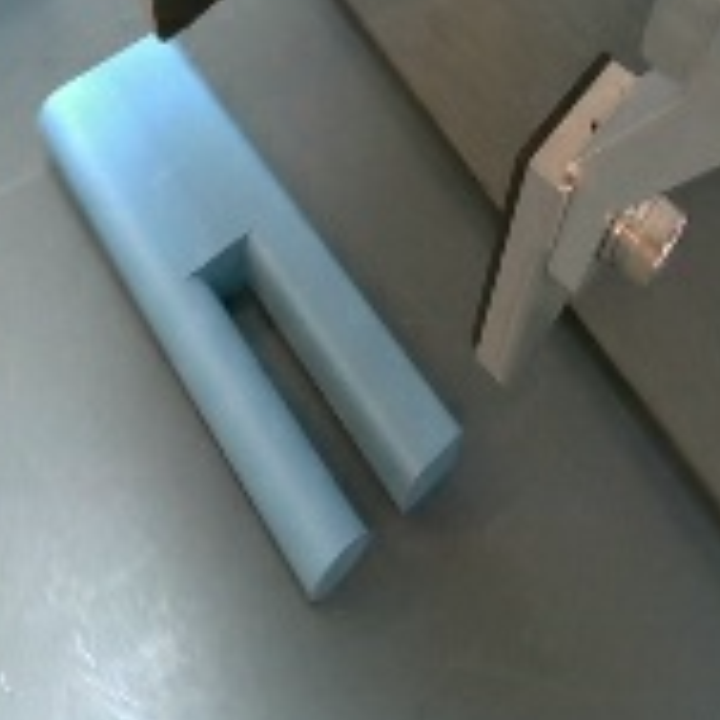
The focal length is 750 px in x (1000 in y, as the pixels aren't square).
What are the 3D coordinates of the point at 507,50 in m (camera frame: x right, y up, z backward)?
(0.050, 0.079, -0.250)

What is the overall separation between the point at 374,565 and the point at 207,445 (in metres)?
0.05

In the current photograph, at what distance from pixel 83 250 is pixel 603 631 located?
0.18 metres

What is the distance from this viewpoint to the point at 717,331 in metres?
0.22

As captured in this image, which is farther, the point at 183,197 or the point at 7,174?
the point at 7,174

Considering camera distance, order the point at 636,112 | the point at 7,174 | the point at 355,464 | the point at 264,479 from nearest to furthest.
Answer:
the point at 636,112 < the point at 264,479 < the point at 355,464 < the point at 7,174

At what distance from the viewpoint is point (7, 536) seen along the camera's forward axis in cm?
19.8

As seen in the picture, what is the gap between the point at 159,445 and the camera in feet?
0.70

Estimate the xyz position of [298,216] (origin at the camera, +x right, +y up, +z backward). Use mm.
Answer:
(-19, 33, -227)

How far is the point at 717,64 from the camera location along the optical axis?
8.9 cm

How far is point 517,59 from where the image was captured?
248mm

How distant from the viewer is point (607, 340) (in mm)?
233

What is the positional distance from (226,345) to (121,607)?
2.33 inches

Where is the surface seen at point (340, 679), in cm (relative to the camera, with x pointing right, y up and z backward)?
(-0.5, -6.1, -19.5)

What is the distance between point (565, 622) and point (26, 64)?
0.23 meters

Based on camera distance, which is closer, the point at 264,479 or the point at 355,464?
the point at 264,479

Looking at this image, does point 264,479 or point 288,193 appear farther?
point 288,193

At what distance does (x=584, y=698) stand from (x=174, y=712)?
10.4cm

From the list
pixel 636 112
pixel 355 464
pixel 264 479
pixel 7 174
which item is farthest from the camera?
pixel 7 174

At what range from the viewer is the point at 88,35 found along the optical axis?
0.906 feet

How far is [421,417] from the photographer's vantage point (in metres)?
0.20

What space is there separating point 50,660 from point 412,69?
0.617 ft

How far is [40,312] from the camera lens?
0.23m
